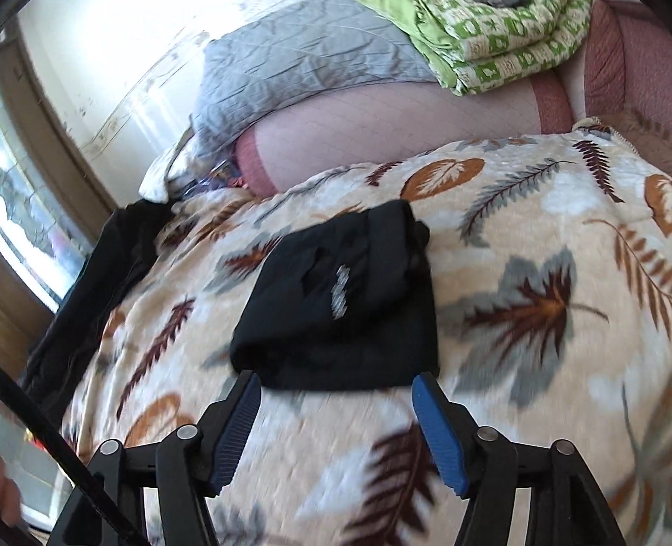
depth reading for the leaf-patterned fleece blanket at <550, 399> = 14 centimeters
the compact rectangle at <340, 306> z distance from camera = 22 centimeters
the surface at <421, 344>/the surface at <106, 166> closer to camera = The surface at <421, 344>
